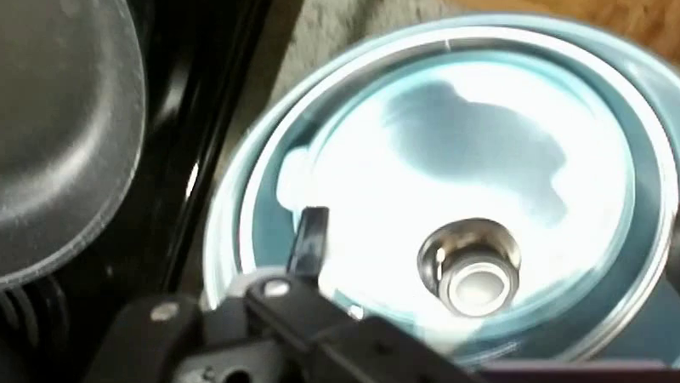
What is the distance between the camera and the spot at (432, 183)? Use a full sentence.
Answer: The camera is separated from the spot at (432, 183) by 39.9 cm.
If you measured straight from the spot at (350, 325) to the spot at (561, 49) with a ruler, what would you get? Use a full sentence.
Answer: The spot at (350, 325) and the spot at (561, 49) are 27.6 cm apart.
Let me know whether the spot at (561, 49) is farther from the camera than 50 cm. Write 1 for yes and 0 for no.
Answer: 0
What's the length of the vector from the spot at (432, 183) to the spot at (91, 93)? Use a full sentence.
Answer: The real-world distance between the spot at (432, 183) and the spot at (91, 93) is approximately 20.5 cm.
quick q: the spot at (623, 247) farther from cam than the spot at (451, 265)? Write 1 for yes and 0 for no.
Answer: 1
Between the spot at (451, 265) and the spot at (623, 247), what's the distance? Use a full sentence.
Answer: The spot at (623, 247) lies at a distance from the spot at (451, 265) of about 14.7 cm.
How much distance separates the camera from the spot at (350, 325)? Use a full sentence.
Answer: The range from the camera to the spot at (350, 325) is 9.9 cm.
Give me the depth of the spot at (25, 99). Use a full sentence.
Answer: The camera is separated from the spot at (25, 99) by 35.2 cm.
